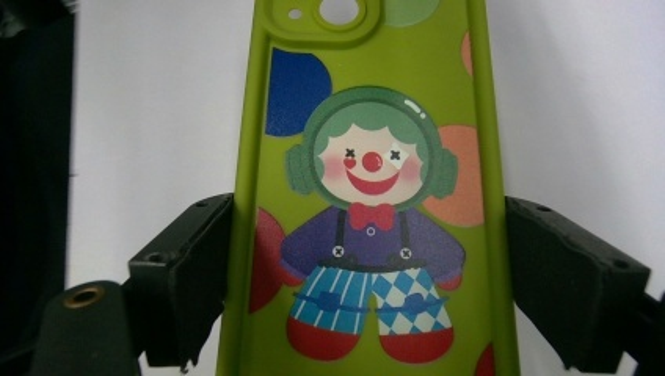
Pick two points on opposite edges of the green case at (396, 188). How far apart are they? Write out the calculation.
Physical size ~ 6.3 cm
Endpoints: (236, 188), (501, 188)
Apparent size = 501 - 236 = 265 px
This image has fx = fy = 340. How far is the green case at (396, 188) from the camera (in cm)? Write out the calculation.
Depth = focal length * physical size / apparent size = 340 * 6.3 / 265 = 8.1 cm
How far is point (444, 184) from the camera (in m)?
0.082
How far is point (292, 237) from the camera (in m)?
0.078
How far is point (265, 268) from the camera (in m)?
0.076
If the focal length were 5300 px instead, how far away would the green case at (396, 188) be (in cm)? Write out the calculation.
Depth = focal length * physical size / apparent size = 5300 * 6.3 / 265 = 126.0 cm
